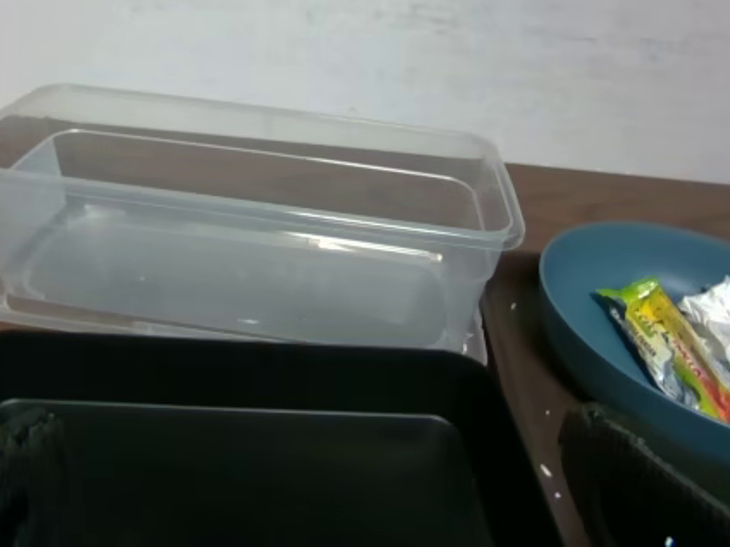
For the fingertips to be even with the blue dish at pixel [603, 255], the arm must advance 28.7 cm.
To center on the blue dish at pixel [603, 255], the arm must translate right.
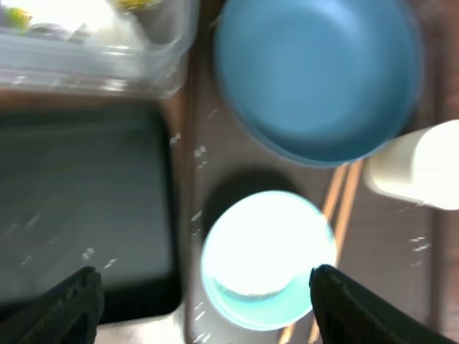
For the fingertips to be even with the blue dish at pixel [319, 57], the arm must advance 28.5 cm.
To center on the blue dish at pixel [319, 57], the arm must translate right.
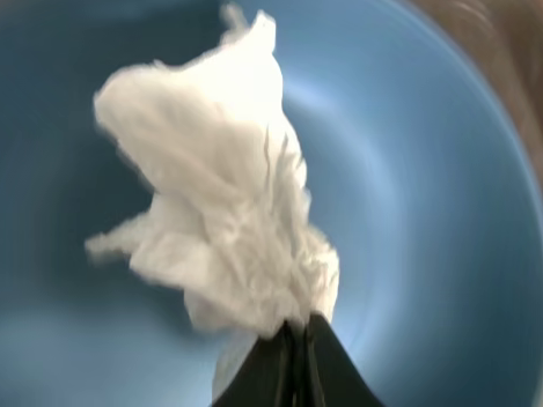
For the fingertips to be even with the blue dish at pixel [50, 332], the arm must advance 2.0 cm.
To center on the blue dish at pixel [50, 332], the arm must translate left.
